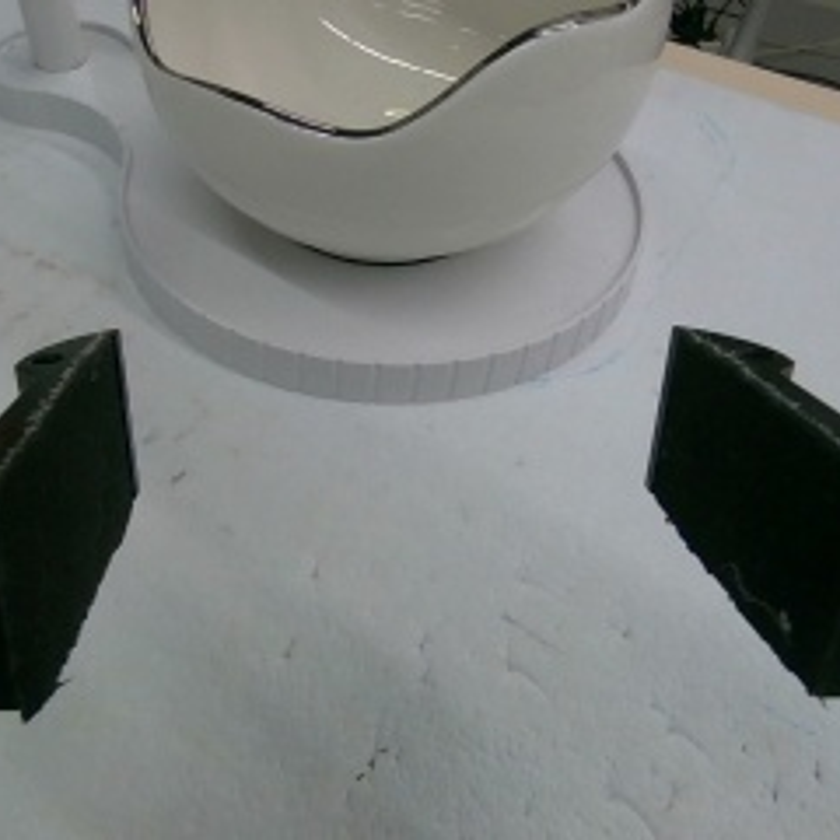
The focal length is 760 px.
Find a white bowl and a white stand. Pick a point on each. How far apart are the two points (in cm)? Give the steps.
White bowl: at (313, 141), depth ≈ 16.0 cm
White stand: at (432, 330), depth ≈ 20.2 cm
Gap in the image plane ≈ 4.6 cm
Depth gap = 20.2 - 16.0 = 4.2 cm
Straight-line distance = √(gap in the image plane² + depth gap²) = √(4.6² + 4.2²) = 6.2 cm
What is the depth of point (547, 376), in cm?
20.9
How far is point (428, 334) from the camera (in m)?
0.20
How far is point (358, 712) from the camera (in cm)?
15.0
